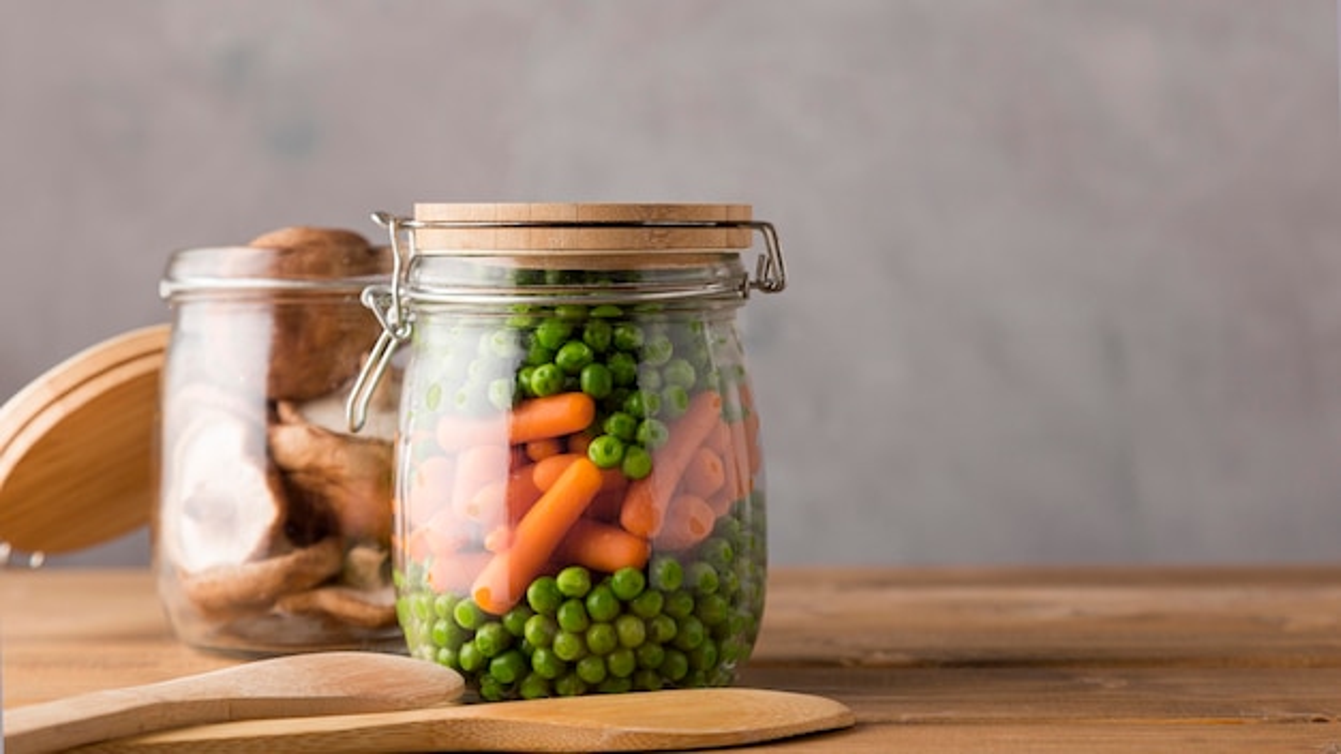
- Find the true width of the orange carrot @ (536, 538). (Unit: centimetres) Reply in plain English.
- The width of the orange carrot @ (536, 538) is 1cm.
- Please work out how wide the glass jar @ (575, 444) is. (Unit: centimetres) Reply in plain English.
- The real width of the glass jar @ (575, 444) is roughly 11cm.
- How far does the orange carrot @ (536, 538) extend at its longest? (Unit: centimetres) Reply in plain English.
- Along its longest axis, the orange carrot @ (536, 538) measures 5cm.
- Guess the length of the metal clamp @ (405, 251). (Unit: centimetres) Reply in plain English.
- In real life, the metal clamp @ (405, 251) is about 12cm long.
- The length of the wooden lid @ (585, 238) is what? (Unit: centimetres) Reply in plain English.
- The real-world length of the wooden lid @ (585, 238) comes to approximately 9cm.
- Camera distance of the glass jar @ (575, 444)? (Unit: centimetres) Reply in plain English.
- The depth of the glass jar @ (575, 444) is 69cm.
